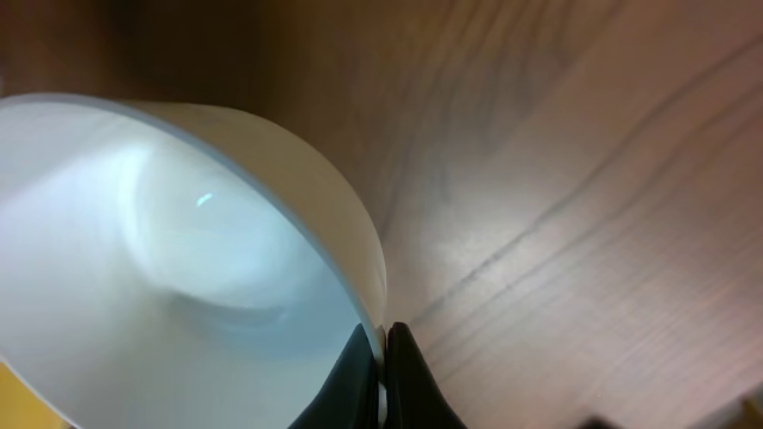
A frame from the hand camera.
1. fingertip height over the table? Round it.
12 centimeters
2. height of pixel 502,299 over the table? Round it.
0 centimeters
